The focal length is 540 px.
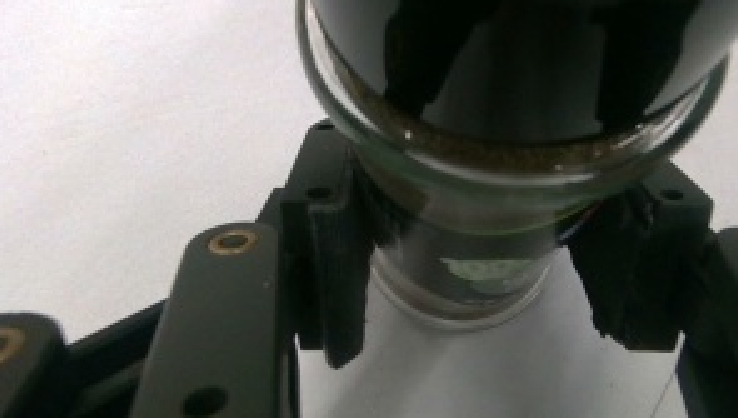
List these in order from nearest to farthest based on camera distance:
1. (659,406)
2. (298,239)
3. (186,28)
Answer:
(298,239)
(659,406)
(186,28)

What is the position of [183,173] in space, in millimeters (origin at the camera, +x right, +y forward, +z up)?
(-44, 136, 8)

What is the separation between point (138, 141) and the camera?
0.141 meters

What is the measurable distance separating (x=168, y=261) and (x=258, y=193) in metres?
0.025

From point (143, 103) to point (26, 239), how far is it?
4.1 cm

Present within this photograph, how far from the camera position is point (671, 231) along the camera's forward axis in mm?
58

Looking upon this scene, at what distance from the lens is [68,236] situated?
0.133m

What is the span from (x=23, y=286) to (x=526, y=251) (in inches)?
4.59

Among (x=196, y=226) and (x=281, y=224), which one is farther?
(x=196, y=226)

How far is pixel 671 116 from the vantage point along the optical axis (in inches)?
1.58

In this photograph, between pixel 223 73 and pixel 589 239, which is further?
pixel 223 73

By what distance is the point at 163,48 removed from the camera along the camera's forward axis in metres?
0.150

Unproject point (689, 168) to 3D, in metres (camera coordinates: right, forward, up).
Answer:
(0.079, 0.125, 0.010)

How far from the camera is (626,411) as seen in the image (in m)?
0.107

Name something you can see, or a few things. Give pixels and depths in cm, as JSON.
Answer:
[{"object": "dark lid", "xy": [529, 23], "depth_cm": 2.9}]

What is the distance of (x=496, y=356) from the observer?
0.374ft

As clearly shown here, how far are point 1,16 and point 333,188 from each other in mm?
140

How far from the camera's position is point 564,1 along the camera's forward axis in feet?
0.088
